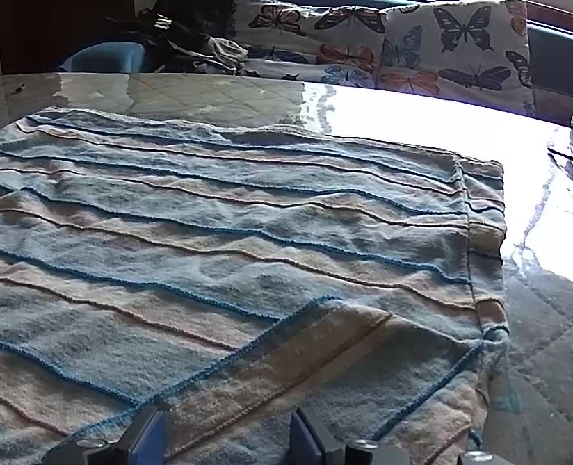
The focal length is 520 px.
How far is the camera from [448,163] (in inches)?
15.40

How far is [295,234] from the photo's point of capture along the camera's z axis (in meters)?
0.29

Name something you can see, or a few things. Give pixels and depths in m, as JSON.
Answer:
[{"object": "shirt", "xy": [157, 262], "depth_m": 0.265}]

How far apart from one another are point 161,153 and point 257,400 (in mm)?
272

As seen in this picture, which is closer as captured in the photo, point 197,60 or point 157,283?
point 157,283

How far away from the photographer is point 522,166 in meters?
0.42

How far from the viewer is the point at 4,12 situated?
7.582 feet

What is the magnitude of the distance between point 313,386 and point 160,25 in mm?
1704

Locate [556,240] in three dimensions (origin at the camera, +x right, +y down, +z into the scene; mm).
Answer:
(180, 1, 312)

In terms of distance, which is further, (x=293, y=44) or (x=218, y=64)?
(x=293, y=44)

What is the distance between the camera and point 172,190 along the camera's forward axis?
0.34m

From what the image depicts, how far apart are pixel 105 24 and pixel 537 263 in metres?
1.85

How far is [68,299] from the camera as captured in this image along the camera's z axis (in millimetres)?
226

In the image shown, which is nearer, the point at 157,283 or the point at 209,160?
the point at 157,283

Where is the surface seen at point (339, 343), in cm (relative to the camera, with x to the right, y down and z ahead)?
(2.1, 4.2, 19.6)

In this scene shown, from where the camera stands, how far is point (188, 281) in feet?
0.79

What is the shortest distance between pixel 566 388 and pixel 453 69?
5.820 ft

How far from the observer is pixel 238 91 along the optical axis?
566mm
